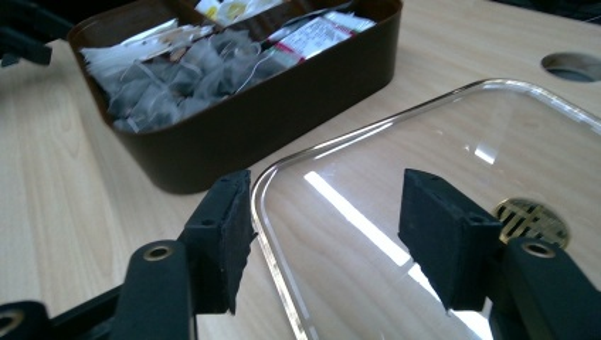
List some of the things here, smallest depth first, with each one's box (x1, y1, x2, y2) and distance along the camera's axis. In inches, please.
1. round brass grate: [493, 198, 570, 248]; 6.0 in
2. clear plastic tray: [252, 79, 601, 340]; 8.0 in
3. gray tea bag: [177, 98, 210, 119]; 8.0 in
4. gray tea bag: [118, 84, 180, 133]; 8.3 in
5. dark brown box: [68, 0, 403, 194]; 8.4 in
6. gray tea bag: [193, 65, 227, 103]; 8.8 in
7. gray tea bag: [108, 79, 150, 118]; 8.9 in
8. gray tea bag: [235, 51, 288, 92]; 9.0 in
9. gray tea bag: [167, 62, 203, 96]; 9.0 in
10. gray tea bag: [221, 41, 261, 94]; 9.4 in
11. gray tea bag: [181, 40, 223, 74]; 9.7 in
12. gray tea bag: [119, 61, 162, 84]; 9.8 in
13. gray tea bag: [145, 58, 177, 84]; 9.9 in
14. gray tea bag: [208, 30, 252, 61]; 10.2 in

